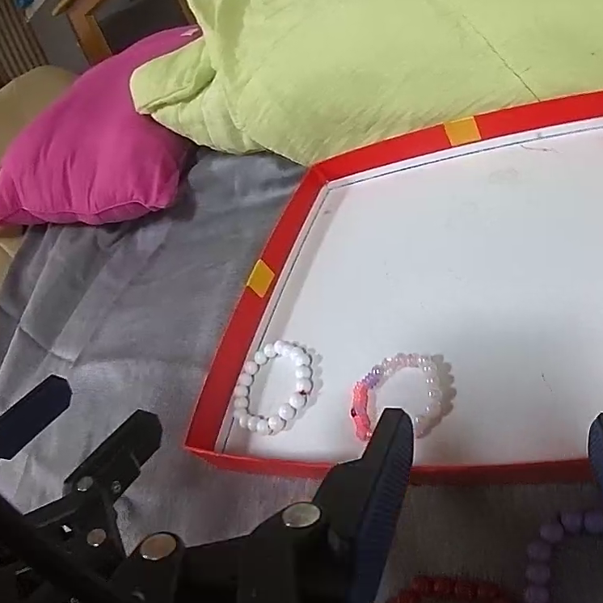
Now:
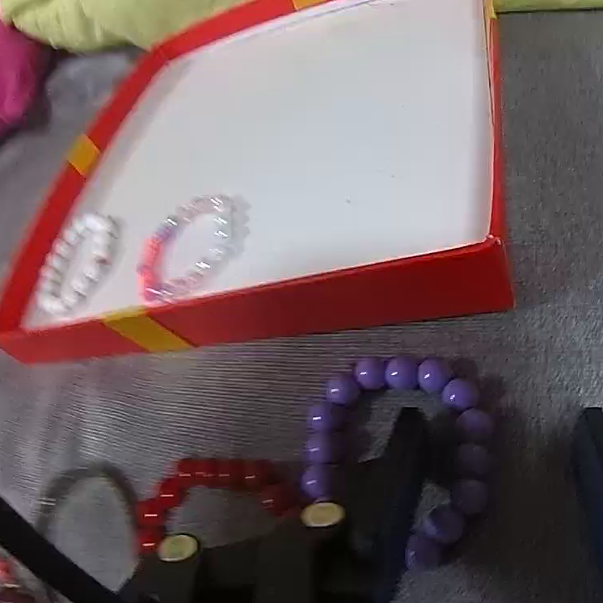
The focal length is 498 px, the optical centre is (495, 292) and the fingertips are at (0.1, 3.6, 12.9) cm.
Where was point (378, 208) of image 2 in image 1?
[567, 385]
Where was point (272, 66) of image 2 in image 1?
[441, 210]
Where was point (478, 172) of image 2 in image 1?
out of view
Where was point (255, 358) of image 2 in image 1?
[467, 496]
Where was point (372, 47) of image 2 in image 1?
[535, 203]
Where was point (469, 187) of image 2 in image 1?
out of view
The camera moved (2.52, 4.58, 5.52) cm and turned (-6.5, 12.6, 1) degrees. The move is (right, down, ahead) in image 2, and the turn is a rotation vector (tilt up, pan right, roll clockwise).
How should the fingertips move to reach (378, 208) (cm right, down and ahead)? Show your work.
Match in image 1: (567, 385)
Lens distortion: small
Without the rotation = (567, 385) rotated by (6.5, -12.6, -1) degrees = (458, 327)
Shift in y = 327 − 208 = 119 px
Pixels from centre = 327 − 292 = 35 px
Depth = (focal length × move down − pixels from centre × move ahead) / shift = (498 × 4.58 − 35 × 5.52) / 119 = (2280.84 − 193.2) / 119 = 2087.64 / 119 = 17.5 cm
Right of the camera ≈ -4.3 cm
Down from the camera ≈ -3.1 cm
Offset = (right, down, depth) − fingertips = (-4.3, -3.1, 17.5) − (0.1, 3.6, 12.9) = (-4.4, -6.7, 4.6) cm
Between the fingers? no
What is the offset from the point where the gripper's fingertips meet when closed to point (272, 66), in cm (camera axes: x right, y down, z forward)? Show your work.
Match in image 1: (441, 210)
Lens distortion: too large to triangulate
Depth ≈ 25.9 cm
Right of the camera ≈ -13.6 cm
Down from the camera ≈ -13.7 cm
Offset = (right, down, depth) − fingertips = (-13.6, -13.7, 25.9) − (0.1, 3.6, 12.9) = (-13.7, -17.3, 13.0) cm
Between the fingers? no
